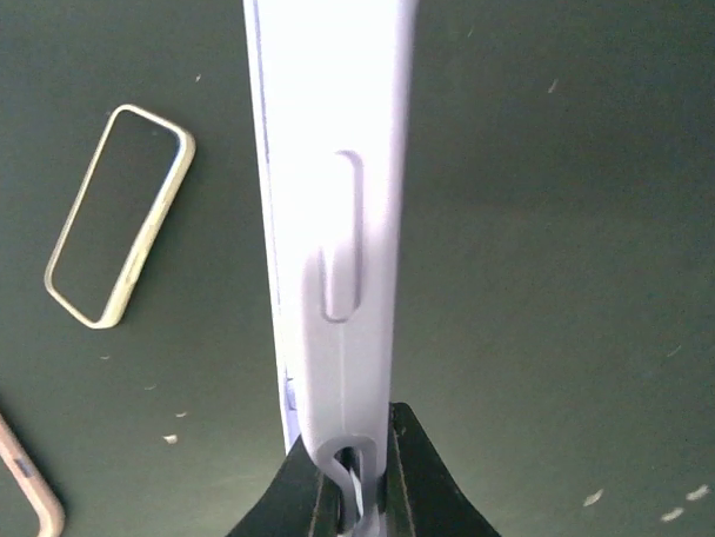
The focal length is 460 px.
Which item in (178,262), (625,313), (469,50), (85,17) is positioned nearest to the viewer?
(625,313)

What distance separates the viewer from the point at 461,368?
0.771 ft

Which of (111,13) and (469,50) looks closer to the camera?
(469,50)

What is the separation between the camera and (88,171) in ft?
1.083

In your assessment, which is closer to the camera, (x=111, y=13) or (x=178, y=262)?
(x=178, y=262)

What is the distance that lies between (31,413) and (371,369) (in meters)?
0.400

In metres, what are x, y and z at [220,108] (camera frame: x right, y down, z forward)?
(-0.092, -0.107, 0.306)

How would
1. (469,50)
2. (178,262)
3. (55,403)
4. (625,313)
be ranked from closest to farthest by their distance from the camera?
(625,313), (469,50), (178,262), (55,403)

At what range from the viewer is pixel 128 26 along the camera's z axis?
34.5 cm

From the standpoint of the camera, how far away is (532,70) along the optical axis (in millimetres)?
236

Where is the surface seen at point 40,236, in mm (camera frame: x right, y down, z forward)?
(-254, -26, 360)

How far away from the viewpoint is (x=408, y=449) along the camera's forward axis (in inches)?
2.80

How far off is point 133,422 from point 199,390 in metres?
0.061

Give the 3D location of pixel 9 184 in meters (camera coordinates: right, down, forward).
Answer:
(-0.294, -0.071, 0.379)

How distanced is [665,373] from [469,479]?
102 millimetres

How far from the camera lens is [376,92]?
4.0cm

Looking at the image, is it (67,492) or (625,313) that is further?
(67,492)

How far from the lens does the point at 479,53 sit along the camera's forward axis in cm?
24.6

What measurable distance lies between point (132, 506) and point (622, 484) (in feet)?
0.963

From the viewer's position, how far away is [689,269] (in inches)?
8.03

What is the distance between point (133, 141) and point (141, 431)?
0.200m

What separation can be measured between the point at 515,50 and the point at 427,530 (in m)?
0.247

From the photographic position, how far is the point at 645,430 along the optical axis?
0.670 ft
